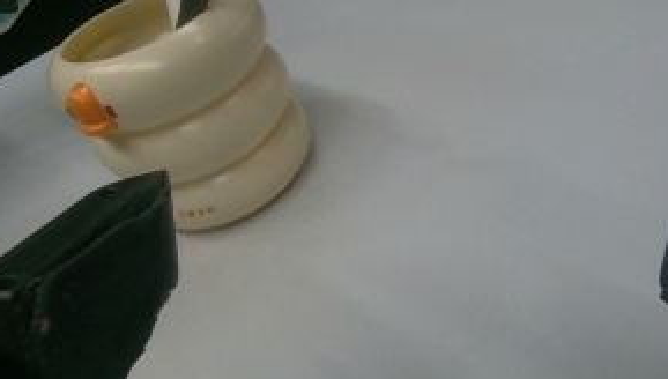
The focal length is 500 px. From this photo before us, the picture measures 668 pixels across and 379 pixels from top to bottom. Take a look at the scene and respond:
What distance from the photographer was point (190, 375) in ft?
0.67

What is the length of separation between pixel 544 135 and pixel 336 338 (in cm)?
13.9

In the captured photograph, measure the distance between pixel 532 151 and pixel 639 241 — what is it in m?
0.07

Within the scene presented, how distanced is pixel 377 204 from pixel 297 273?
50 millimetres

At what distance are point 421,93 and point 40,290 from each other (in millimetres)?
261

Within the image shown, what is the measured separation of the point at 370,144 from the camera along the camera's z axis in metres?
0.28

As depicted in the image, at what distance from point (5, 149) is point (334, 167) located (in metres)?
0.30

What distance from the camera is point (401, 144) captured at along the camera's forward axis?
267mm

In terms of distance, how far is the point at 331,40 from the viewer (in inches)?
15.13

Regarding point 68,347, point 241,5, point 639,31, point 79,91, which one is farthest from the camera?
point 639,31

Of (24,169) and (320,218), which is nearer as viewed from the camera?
(320,218)

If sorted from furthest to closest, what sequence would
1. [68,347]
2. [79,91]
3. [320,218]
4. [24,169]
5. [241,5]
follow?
[24,169]
[320,218]
[241,5]
[79,91]
[68,347]

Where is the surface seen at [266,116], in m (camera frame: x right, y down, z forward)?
(-0.031, -0.034, 0.238)

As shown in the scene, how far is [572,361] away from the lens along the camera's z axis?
0.16m

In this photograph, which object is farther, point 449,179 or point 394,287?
point 449,179

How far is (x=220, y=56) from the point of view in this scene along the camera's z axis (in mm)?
210

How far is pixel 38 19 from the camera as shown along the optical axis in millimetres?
626

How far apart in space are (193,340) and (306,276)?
5.3cm

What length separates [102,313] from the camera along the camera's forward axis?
69 millimetres

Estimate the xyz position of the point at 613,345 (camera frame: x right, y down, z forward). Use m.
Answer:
(0.091, 0.051, 0.160)

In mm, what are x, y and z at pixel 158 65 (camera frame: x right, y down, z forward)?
(-69, -49, 200)

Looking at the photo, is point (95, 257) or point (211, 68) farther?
point (211, 68)

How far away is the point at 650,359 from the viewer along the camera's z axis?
15.4 cm
